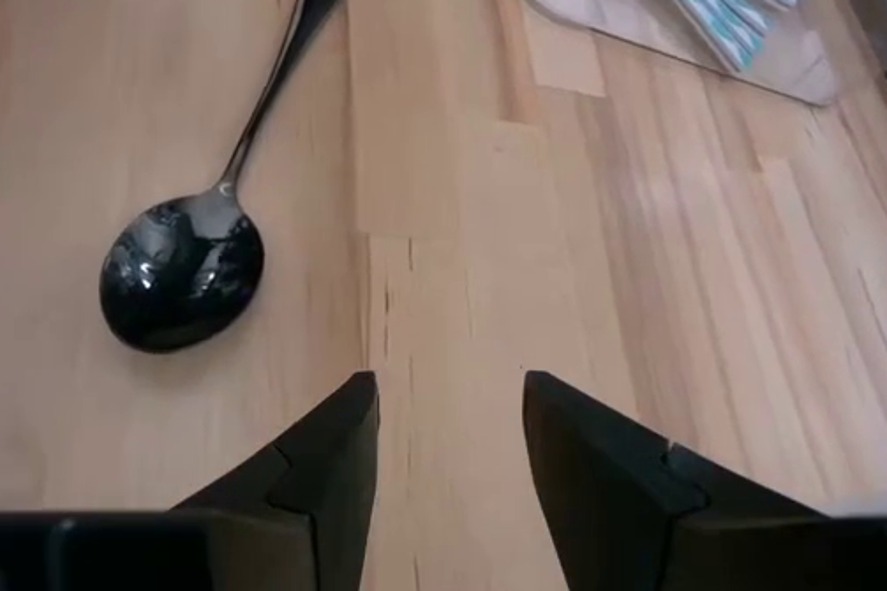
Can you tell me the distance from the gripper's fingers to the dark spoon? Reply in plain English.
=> That's about 10 cm.
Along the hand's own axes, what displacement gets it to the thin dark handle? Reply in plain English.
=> That's 6 cm left, 7 cm up and 16 cm forward.
